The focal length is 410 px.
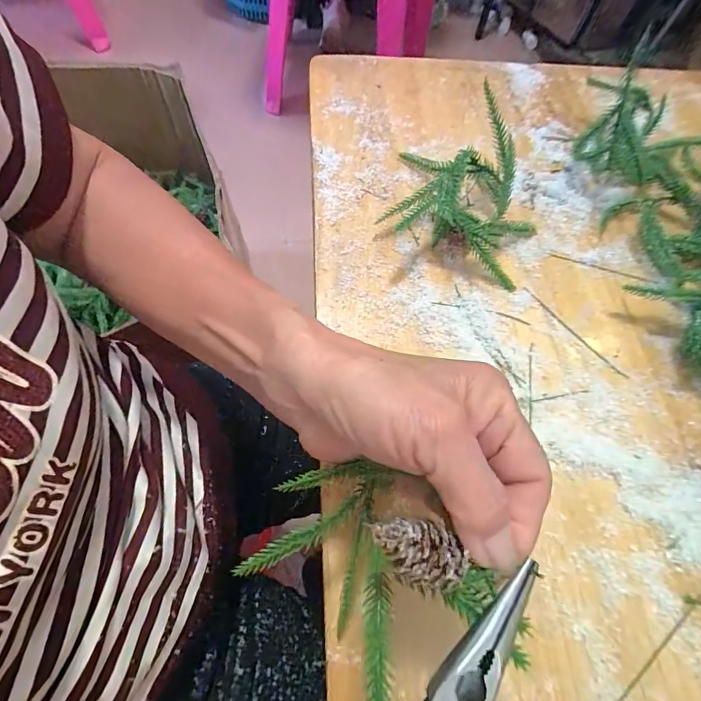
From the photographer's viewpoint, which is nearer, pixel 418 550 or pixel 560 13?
pixel 418 550

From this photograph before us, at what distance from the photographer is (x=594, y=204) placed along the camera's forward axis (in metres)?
0.348

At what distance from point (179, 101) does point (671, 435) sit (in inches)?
35.98

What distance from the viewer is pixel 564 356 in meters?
0.289

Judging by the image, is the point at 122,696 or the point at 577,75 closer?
the point at 122,696

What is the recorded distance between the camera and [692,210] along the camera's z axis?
34.5 cm

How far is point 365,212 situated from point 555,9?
190.3 cm

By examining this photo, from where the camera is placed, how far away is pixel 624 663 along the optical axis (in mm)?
215

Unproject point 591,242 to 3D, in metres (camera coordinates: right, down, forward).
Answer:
(0.198, -0.089, 0.334)

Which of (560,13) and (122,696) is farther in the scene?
(560,13)

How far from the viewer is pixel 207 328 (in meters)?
0.206

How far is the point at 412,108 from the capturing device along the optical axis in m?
0.387

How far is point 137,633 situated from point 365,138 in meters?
0.413

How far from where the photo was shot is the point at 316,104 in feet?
1.246

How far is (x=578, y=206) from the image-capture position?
0.348m

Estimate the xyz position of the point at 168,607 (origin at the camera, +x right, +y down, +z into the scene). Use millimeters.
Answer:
(-121, 170, 269)

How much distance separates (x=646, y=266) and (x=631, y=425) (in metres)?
0.140

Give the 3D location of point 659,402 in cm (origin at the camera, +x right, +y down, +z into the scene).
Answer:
(21.3, 3.6, 28.0)

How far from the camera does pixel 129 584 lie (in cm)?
24.5

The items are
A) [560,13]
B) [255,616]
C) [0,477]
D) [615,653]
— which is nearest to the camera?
[0,477]

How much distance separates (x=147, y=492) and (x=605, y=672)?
28.2 centimetres

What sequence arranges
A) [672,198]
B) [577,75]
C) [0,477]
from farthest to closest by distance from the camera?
[577,75] > [672,198] > [0,477]

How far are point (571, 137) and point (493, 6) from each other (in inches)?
67.97
